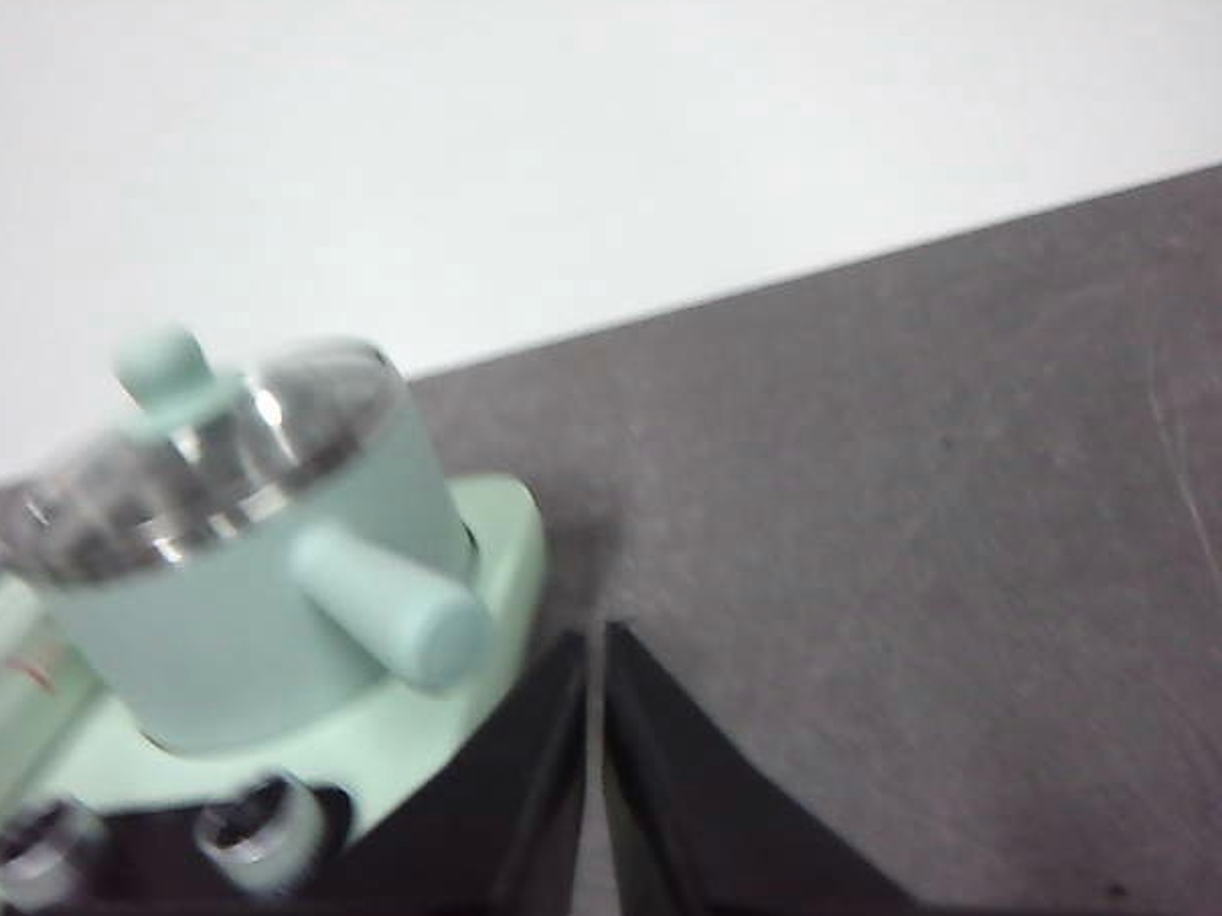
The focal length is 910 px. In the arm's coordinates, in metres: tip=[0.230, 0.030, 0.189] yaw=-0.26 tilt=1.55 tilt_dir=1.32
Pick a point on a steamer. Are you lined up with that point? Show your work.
Steamer: pixel (250, 584)
Spot straight below the gripper: below the picture
Error right in the picture ≈ -0.138 m
Error up in the picture ≈ 0.163 m
Picture right, in the arm's axes = (cos(yaw), sin(yaw)) = (cos(-0.26), sin(-0.26)) = (0.966, -0.257)
Picture up, in the arm's axes = (-sin(yaw), cos(yaw)) = (0.257, 0.966)
Move = error right × picture right + error up × picture up = -0.138 × (0.966, -0.257) + 0.163 × (0.257, 0.966) = (-0.091, 0.193) m
Goal = tip + move = (0.230, 0.030) + (-0.091, 0.193) = (0.139, 0.223) m
Length of the move = √((-0.091)² + 0.193²) = 0.213 m
Lined up (within 0.02 m)? 0.213 ≥ 0.02, so no
